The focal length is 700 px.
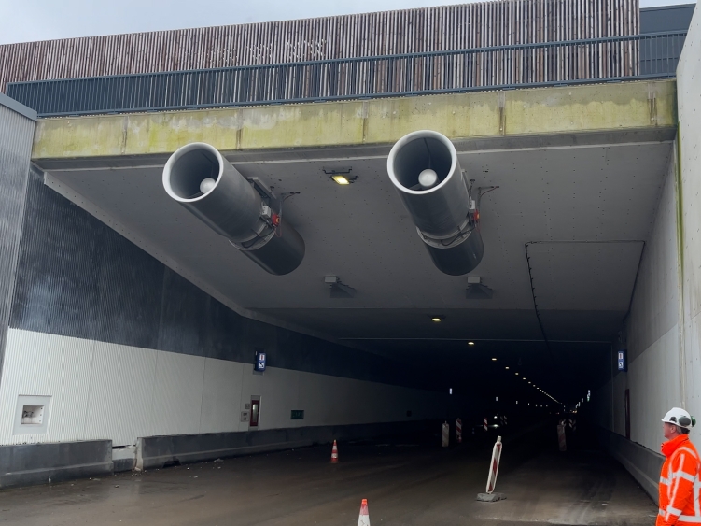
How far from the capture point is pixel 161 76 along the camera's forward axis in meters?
13.4

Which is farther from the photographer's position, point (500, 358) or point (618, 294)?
point (500, 358)

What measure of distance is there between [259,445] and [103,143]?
34.5ft

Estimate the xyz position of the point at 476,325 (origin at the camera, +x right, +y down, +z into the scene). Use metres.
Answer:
(3.85, 1.91, 21.17)

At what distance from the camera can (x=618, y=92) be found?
1004cm

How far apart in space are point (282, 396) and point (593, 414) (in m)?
24.0

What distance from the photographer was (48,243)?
1266 centimetres

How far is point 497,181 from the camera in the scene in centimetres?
1145

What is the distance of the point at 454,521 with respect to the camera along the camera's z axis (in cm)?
964

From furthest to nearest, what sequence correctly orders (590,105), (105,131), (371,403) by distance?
(371,403) → (105,131) → (590,105)

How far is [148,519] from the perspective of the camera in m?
9.40

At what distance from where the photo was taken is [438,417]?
44.5 meters

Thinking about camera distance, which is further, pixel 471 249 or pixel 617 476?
pixel 617 476

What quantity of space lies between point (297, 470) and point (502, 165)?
8684mm

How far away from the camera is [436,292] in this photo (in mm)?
16896

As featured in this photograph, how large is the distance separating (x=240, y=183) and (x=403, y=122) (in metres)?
2.71

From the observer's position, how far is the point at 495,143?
10552 millimetres

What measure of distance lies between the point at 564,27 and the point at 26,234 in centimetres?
1080

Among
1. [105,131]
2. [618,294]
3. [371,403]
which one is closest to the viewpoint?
[105,131]

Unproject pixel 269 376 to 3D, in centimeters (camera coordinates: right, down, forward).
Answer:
(-236, 332, 2053)

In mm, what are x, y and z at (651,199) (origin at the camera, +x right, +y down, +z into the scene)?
(5005, -1054, 11346)

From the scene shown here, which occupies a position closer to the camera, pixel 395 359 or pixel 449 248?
pixel 449 248

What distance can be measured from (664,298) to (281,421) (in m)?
13.4
